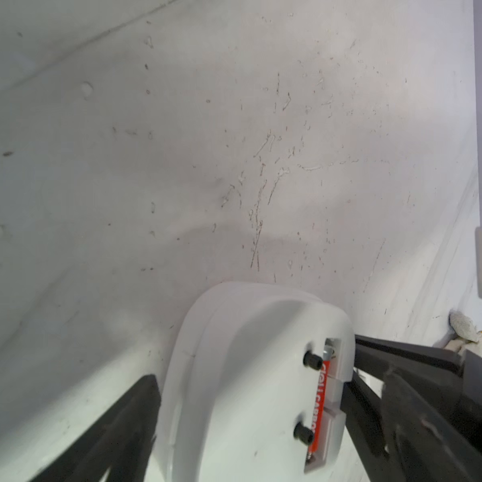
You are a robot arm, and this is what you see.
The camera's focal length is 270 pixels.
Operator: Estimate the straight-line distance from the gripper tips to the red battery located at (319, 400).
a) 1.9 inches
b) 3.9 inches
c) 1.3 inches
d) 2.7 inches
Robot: a
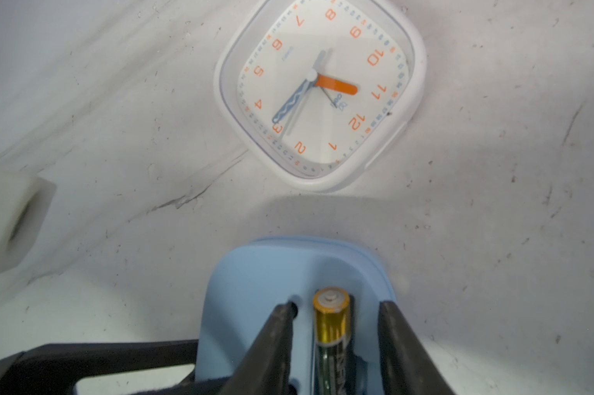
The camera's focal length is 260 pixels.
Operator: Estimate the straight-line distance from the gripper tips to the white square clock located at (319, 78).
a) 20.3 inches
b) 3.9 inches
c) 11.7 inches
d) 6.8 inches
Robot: b
